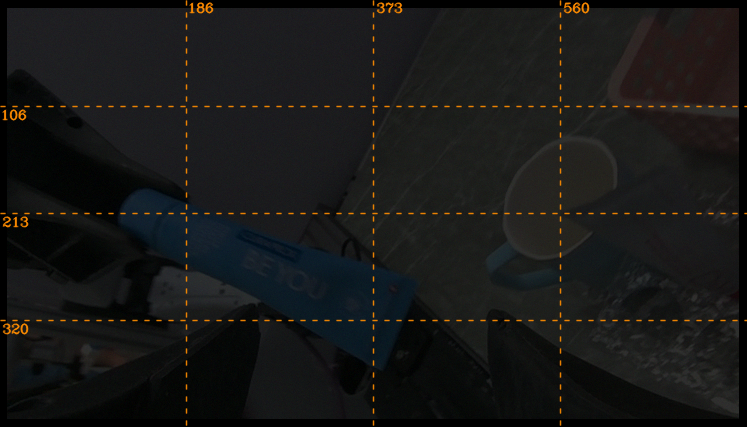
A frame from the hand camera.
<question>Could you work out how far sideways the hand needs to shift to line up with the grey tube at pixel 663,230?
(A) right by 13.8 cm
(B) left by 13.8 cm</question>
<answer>A</answer>
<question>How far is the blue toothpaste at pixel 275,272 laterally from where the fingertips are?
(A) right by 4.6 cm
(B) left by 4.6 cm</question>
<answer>B</answer>
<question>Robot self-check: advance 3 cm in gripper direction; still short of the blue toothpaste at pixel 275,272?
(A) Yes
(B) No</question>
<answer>A</answer>
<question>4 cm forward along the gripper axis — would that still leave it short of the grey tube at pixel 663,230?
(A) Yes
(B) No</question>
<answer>A</answer>
